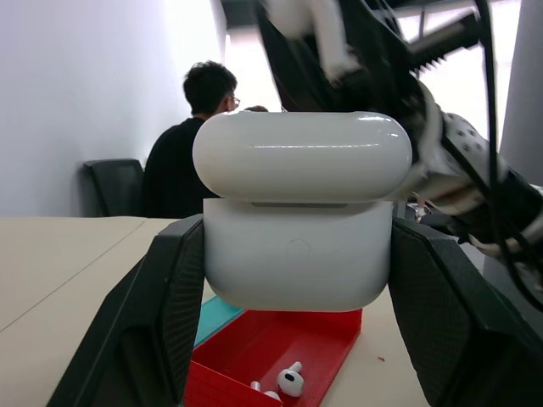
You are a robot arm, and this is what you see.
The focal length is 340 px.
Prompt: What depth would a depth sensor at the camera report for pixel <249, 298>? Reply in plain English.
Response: Seen from the camera, pixel <249, 298> lies at a depth of 9.0 centimetres.

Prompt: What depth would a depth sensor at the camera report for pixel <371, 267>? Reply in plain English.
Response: Seen from the camera, pixel <371, 267> lies at a depth of 8.3 centimetres.

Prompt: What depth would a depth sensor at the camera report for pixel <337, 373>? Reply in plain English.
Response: Seen from the camera, pixel <337, 373> lies at a depth of 28.5 centimetres.

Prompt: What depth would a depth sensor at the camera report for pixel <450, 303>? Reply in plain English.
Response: Seen from the camera, pixel <450, 303> lies at a depth of 6.2 centimetres.

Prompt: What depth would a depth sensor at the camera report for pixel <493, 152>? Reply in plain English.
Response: Seen from the camera, pixel <493, 152> lies at a depth of 20.5 centimetres.

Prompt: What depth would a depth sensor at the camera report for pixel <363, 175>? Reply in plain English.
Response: Seen from the camera, pixel <363, 175> lies at a depth of 7.7 centimetres.

